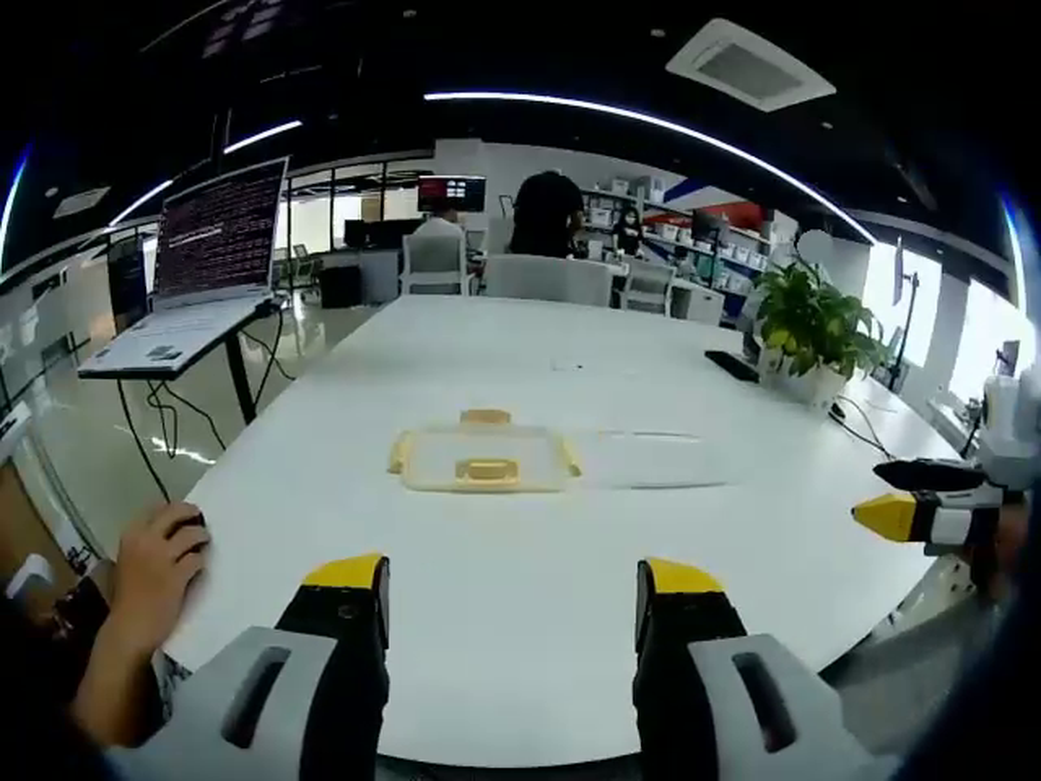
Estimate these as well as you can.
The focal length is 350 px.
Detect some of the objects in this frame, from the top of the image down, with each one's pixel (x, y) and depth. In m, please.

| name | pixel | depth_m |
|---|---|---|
| computer monitor | [457, 192] | 2.816 |
| computer monitor | [355, 231] | 4.169 |
| computer monitor | [389, 233] | 4.297 |
| white office chair | [431, 264] | 2.312 |
| white office chair | [509, 275] | 1.163 |
| white office chair | [648, 287] | 2.937 |
| clear plastic container | [461, 458] | 0.370 |

